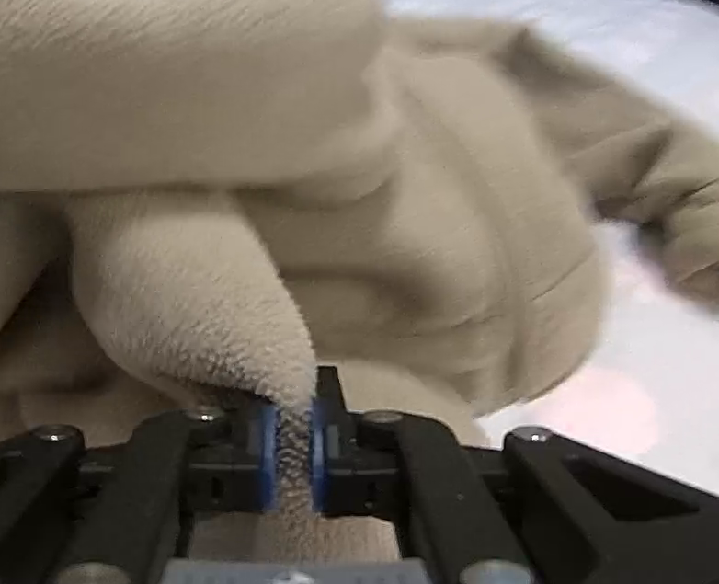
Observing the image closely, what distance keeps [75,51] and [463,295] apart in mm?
199

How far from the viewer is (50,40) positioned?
0.389ft

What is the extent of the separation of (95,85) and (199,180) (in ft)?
0.120

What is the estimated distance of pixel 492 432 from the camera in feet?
1.046

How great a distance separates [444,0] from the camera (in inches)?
39.76

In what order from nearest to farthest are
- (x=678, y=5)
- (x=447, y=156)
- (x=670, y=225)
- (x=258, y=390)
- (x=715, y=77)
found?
(x=258, y=390) < (x=447, y=156) < (x=670, y=225) < (x=715, y=77) < (x=678, y=5)

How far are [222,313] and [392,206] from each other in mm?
148

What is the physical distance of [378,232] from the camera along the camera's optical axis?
0.262 meters

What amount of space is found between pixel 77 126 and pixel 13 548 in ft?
0.316

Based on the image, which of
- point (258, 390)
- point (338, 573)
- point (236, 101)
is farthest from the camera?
point (236, 101)

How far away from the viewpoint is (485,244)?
290 millimetres

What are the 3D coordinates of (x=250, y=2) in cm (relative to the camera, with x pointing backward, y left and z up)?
(-14.7, 2.5, 6.7)

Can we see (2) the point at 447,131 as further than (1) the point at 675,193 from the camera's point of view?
No

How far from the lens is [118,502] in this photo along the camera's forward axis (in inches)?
2.83

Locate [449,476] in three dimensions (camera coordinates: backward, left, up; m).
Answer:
(-0.083, -0.011, -0.023)

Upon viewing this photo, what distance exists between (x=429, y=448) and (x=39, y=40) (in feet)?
0.342

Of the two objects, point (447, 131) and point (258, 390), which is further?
point (447, 131)

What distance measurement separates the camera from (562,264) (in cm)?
31.9

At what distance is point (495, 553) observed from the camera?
65 millimetres

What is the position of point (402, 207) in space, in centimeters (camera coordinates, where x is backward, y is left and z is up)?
(-26.7, -1.7, 3.3)

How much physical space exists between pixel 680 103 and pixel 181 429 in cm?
77.0

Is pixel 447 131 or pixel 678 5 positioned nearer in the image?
pixel 447 131

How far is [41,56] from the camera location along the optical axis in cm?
12.0
